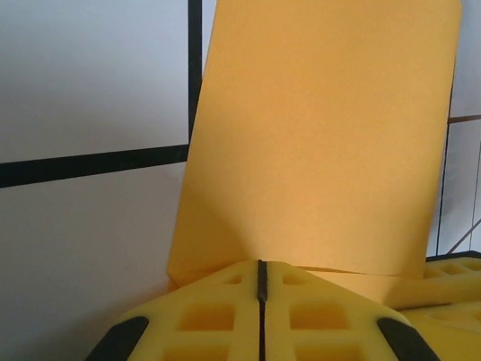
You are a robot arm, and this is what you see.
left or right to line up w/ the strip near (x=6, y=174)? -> Left.
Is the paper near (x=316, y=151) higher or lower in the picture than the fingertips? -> Higher.
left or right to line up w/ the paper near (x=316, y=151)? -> Right.
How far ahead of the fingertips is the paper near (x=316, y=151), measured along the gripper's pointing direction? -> 30 mm.
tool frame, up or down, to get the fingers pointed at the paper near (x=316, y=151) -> Up.
